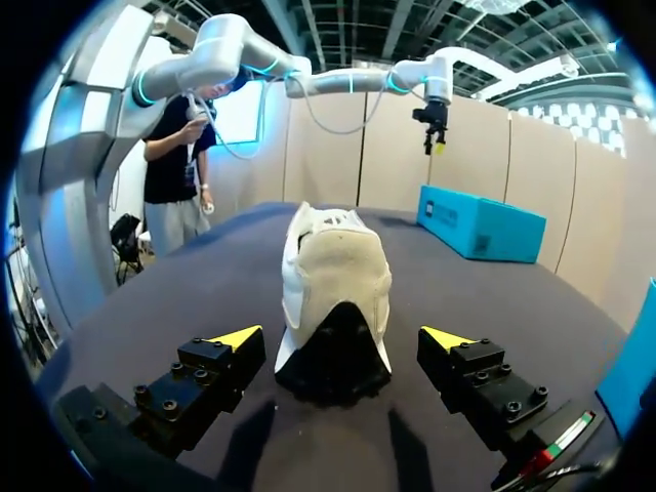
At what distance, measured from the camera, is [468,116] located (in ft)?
4.804

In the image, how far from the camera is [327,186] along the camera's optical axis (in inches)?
69.87

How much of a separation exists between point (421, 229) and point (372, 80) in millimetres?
554

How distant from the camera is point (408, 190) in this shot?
1803mm

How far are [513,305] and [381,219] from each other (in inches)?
21.13

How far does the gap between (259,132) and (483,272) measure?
2018mm

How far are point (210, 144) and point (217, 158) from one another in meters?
1.019

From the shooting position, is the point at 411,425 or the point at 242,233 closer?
the point at 411,425

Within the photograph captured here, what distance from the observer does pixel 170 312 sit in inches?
7.50

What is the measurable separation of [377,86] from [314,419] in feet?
2.822

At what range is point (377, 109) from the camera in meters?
1.451

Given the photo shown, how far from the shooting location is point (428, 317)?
0.791ft

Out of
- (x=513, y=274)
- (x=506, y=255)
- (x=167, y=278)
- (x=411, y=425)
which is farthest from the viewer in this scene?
(x=506, y=255)

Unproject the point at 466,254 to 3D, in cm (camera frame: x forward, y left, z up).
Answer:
(44.4, -29.0, -0.6)

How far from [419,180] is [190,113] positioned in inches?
71.61

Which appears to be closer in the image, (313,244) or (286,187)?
(313,244)

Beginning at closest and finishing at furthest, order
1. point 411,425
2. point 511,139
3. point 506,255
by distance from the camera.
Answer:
point 411,425 < point 506,255 < point 511,139

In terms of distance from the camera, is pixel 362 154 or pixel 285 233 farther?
pixel 362 154

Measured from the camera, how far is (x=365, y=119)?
1489 millimetres

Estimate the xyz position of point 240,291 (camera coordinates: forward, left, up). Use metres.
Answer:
(0.258, 0.134, -0.052)

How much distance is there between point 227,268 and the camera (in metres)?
0.313

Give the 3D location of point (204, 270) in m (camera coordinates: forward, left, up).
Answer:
(0.298, 0.223, -0.029)

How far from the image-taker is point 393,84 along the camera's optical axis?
57.1 centimetres
